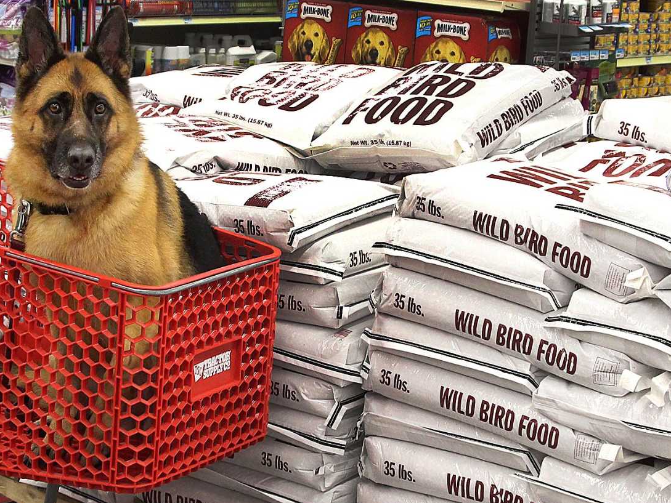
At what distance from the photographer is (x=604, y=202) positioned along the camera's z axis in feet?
8.10

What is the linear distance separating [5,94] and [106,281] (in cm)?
415

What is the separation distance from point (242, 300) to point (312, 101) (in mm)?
996

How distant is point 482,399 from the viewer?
2.60m

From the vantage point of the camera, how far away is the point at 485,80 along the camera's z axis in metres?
3.22

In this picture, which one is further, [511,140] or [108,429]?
[511,140]

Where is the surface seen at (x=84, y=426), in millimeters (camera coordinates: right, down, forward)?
(-475, 332, 2376)

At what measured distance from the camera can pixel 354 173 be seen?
11.7 feet

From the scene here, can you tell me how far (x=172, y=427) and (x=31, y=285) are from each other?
380 millimetres

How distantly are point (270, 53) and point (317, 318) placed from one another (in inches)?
102

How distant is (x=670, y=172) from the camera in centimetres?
263

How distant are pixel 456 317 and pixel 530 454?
32cm

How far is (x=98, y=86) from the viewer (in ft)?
8.30

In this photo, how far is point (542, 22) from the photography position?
410cm

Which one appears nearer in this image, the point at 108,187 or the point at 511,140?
the point at 108,187

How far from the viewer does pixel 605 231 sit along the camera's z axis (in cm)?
246

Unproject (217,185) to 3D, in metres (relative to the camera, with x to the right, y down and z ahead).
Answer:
(-0.27, -0.16, 2.92)

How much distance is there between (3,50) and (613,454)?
443cm

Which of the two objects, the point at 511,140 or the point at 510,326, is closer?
the point at 510,326

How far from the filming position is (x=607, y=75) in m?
4.51

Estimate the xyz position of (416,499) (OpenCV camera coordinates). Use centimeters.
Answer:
(17, 53, 270)
